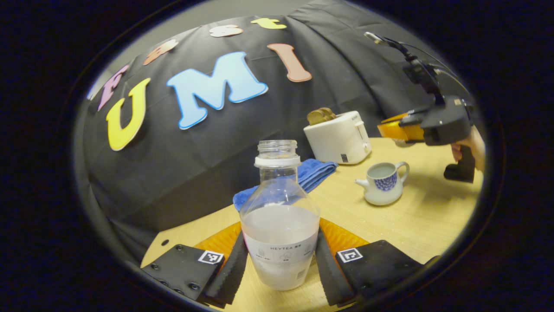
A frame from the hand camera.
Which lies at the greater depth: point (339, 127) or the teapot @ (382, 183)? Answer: point (339, 127)
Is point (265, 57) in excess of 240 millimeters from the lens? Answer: yes
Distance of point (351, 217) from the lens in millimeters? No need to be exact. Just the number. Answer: 223
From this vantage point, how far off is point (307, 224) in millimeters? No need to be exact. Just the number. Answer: 85
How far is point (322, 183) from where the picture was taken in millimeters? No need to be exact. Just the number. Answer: 413
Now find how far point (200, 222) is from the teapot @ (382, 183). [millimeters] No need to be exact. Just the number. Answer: 619
